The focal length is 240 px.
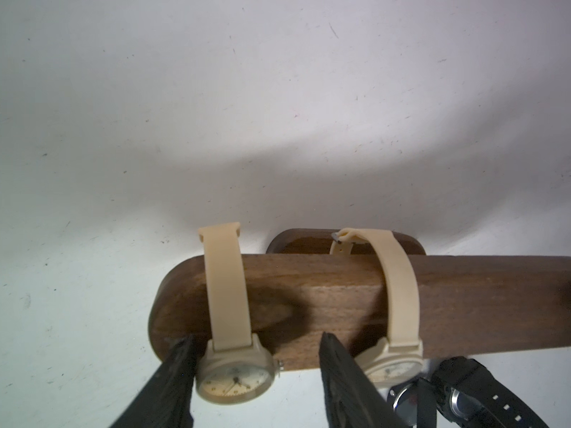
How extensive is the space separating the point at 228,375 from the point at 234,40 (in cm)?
18.2

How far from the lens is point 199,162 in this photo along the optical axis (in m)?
0.161

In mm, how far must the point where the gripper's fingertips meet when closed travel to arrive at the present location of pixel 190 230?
97

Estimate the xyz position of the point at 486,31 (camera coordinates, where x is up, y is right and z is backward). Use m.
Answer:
(0.141, 0.164, -0.215)

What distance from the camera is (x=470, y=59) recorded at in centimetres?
21.4

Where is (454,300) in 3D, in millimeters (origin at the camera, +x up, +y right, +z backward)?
(-36, 73, -115)

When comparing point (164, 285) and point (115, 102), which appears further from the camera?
point (115, 102)

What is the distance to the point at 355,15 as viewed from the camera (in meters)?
0.182

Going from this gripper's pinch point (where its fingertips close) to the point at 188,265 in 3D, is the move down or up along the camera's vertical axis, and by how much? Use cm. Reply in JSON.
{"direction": "up", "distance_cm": 3.1}

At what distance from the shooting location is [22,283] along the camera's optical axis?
13.8 centimetres

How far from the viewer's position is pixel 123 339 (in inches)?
6.24

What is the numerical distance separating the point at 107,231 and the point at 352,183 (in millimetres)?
180

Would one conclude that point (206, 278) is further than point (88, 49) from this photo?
No

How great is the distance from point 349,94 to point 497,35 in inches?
5.63

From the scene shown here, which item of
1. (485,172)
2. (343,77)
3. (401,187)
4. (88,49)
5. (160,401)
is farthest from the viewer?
(485,172)

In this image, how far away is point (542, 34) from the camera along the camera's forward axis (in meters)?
0.232

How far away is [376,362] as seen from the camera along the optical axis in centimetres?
10.0

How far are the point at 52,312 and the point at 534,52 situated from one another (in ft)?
1.393

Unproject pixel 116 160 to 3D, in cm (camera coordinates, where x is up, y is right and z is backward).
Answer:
(3.3, -11.1, -14.6)

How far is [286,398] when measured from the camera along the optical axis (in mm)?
200

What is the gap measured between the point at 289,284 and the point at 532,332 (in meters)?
0.130

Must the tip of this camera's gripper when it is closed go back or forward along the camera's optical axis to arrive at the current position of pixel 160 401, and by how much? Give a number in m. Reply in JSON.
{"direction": "back", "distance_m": 0.034}

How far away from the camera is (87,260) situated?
147 mm

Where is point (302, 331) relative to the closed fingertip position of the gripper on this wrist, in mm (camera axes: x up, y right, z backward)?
(5, 16, -4)

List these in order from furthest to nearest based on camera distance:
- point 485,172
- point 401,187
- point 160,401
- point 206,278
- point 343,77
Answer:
point 485,172 > point 401,187 > point 343,77 > point 206,278 > point 160,401

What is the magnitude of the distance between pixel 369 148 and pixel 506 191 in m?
0.142

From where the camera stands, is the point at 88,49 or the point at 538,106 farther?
the point at 538,106
